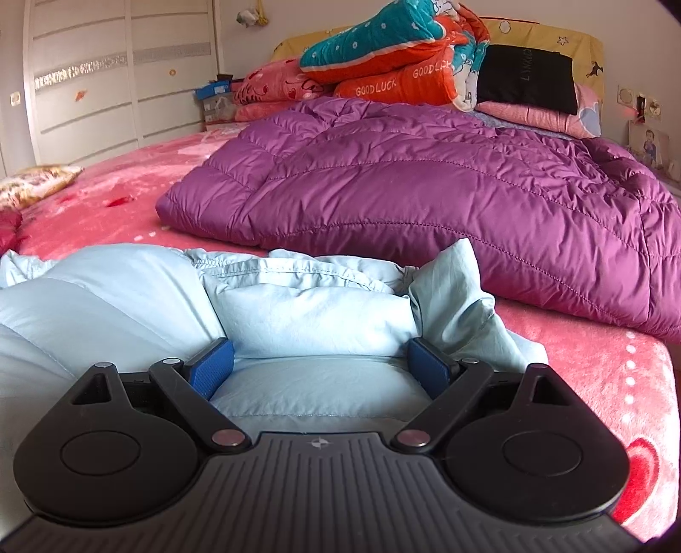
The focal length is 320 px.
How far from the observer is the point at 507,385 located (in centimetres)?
7.6

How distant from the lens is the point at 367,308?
0.130 m

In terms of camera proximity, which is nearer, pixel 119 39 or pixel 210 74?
pixel 119 39

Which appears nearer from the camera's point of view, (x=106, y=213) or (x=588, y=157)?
(x=588, y=157)

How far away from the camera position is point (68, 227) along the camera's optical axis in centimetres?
38.0

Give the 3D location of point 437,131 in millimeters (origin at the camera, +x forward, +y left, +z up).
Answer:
(300, -116, 151)

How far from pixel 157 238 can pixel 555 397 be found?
36.2cm

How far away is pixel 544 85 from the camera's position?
0.738 metres

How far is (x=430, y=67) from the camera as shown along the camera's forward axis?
0.815 metres

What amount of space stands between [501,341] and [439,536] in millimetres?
84

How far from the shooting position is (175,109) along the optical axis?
2090mm

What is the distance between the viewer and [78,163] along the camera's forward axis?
1.628 m

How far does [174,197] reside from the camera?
0.930 feet

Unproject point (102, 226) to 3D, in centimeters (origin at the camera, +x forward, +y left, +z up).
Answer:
(36.4, 31.7, 6.7)

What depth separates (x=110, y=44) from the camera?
142.4 cm

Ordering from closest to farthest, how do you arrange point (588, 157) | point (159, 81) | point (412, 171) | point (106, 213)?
point (412, 171)
point (588, 157)
point (106, 213)
point (159, 81)

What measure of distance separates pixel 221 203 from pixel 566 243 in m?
0.286

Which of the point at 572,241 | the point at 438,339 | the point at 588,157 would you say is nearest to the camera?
the point at 438,339

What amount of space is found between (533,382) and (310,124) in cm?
39.3

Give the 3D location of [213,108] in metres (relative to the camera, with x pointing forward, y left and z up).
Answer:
(2.045, 0.857, 1.234)

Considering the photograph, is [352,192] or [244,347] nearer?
[244,347]

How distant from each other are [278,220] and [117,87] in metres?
2.429

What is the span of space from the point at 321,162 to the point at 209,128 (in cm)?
217.5
